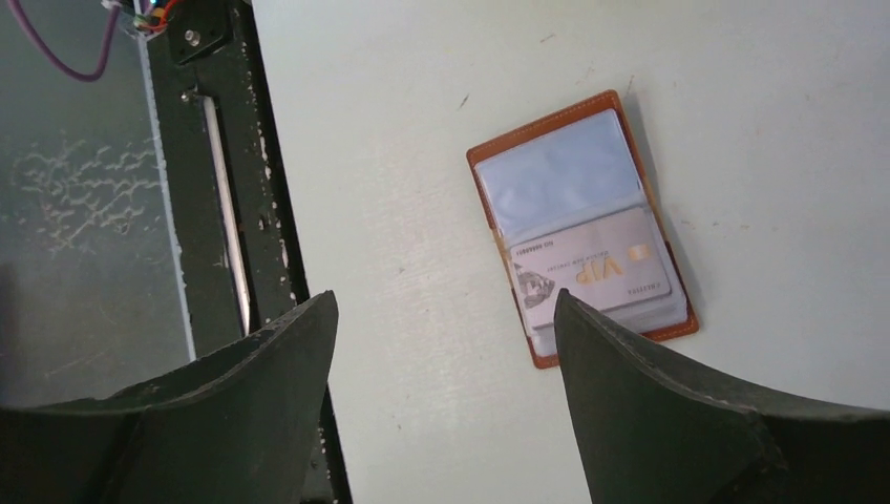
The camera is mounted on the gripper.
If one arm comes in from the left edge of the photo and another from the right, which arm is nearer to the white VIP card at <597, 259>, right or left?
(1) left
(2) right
2
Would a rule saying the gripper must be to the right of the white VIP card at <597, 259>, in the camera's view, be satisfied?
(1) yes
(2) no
2
